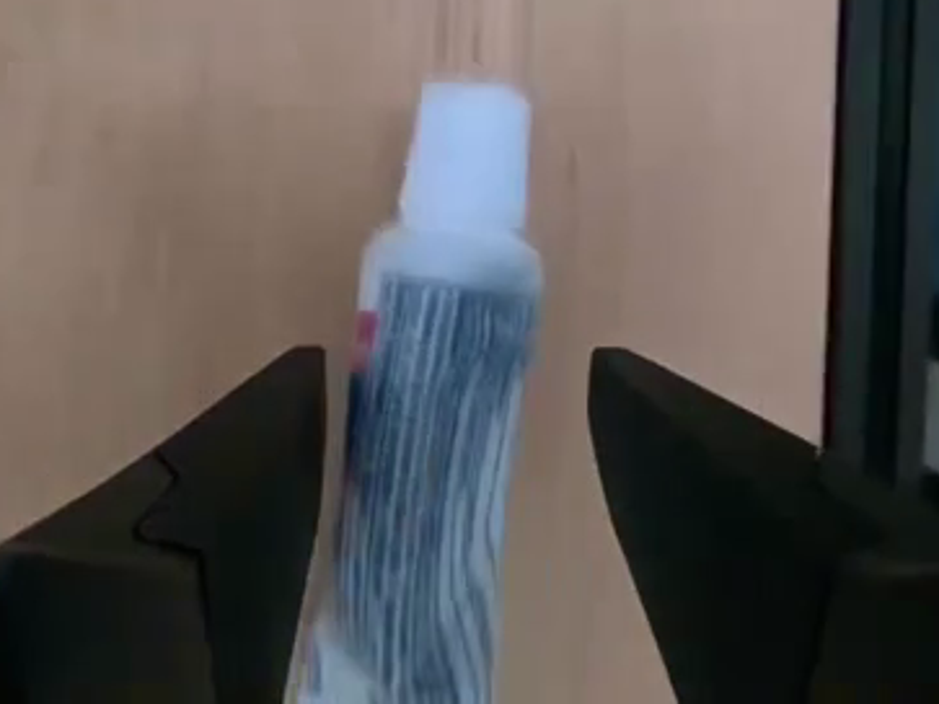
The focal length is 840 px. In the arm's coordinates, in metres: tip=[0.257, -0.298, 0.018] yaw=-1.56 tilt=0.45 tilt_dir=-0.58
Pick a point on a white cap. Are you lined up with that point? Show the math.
White cap: pixel (469, 151)
Where the gripper would land: (446, 384)
Gap right in the picture: about 0.003 m
Gap up in the picture: about 0.033 m
Picture right, in the arm's axes = (cos(yaw), sin(yaw)) = (cos(-1.56), sin(-1.56)) = (0.011, -1.000)
Picture up, in the arm's axes = (-sin(yaw), cos(yaw)) = (1.000, 0.011)
Move = gap right * picture right + gap up * picture up = 0.003 * (0.011, -1.000) + 0.033 * (1.000, 0.011) = (0.033, -0.003) m
Goal = tip + move = (0.257, -0.298) + (0.033, -0.003) = (0.290, -0.301) m
Length of the move = sqrt(0.033^2 + (-0.003)^2) = 0.033 m
Lined up (within 0.02 m)? 0.033 >= 0.02, so no
